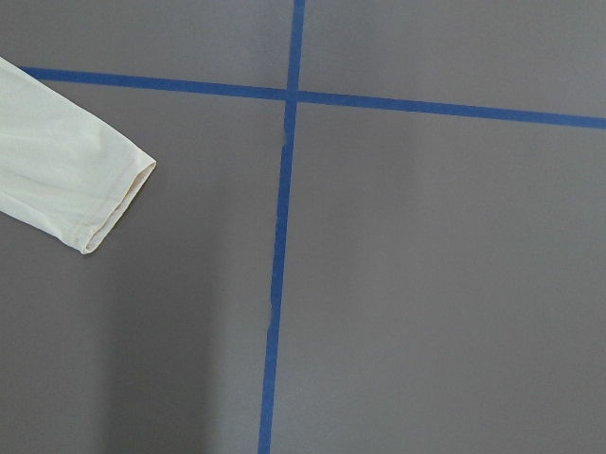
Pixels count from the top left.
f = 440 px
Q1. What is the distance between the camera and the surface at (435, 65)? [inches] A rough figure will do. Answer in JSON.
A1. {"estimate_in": 16}

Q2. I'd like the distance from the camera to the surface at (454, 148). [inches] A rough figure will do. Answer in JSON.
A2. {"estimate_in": 15}

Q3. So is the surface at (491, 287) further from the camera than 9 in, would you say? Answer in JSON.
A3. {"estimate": true}

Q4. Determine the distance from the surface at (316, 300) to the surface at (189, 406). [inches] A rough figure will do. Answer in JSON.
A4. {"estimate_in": 5}

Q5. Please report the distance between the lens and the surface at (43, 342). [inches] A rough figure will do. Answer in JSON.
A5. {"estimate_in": 14}

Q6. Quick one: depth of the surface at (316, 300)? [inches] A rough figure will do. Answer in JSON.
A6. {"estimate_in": 15}

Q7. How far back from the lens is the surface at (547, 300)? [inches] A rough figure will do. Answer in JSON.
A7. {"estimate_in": 15}

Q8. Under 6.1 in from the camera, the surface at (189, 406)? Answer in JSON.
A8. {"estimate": false}

